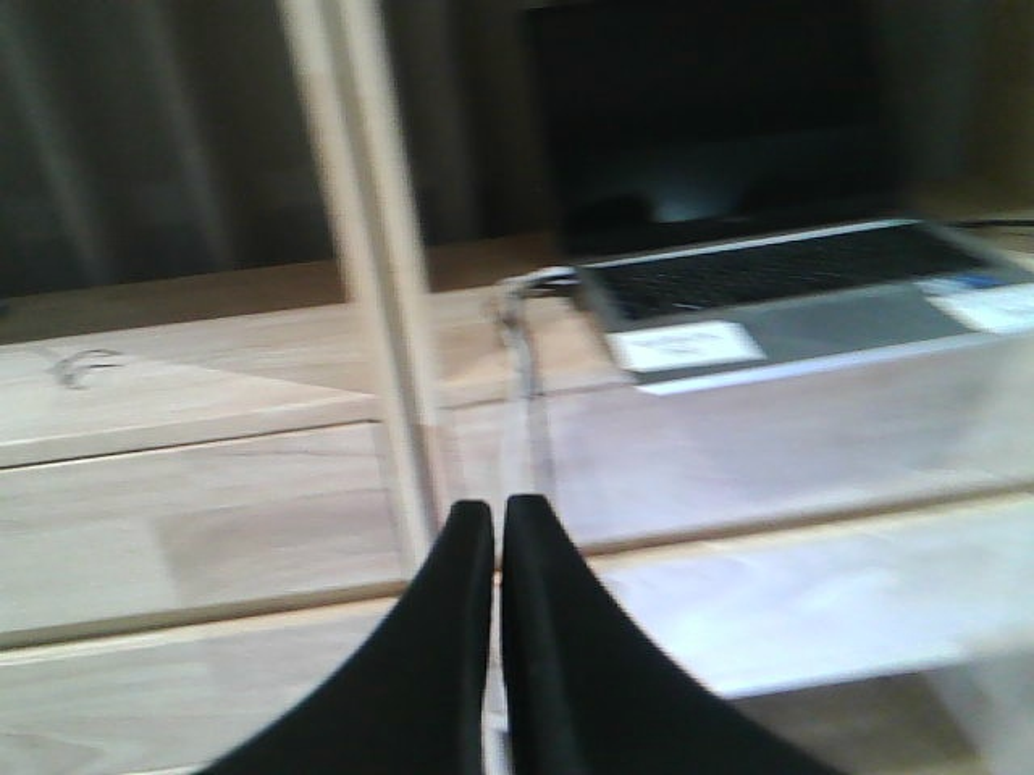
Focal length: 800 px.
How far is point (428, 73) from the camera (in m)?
0.805
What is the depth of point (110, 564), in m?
0.558
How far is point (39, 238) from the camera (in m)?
0.838
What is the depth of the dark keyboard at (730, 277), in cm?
66.5
